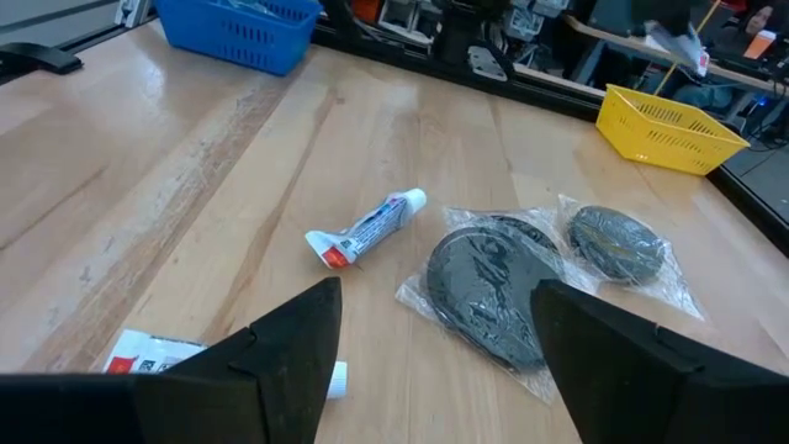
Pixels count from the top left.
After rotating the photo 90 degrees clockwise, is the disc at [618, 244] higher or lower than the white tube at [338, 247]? lower
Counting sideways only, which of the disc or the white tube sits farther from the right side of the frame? the white tube
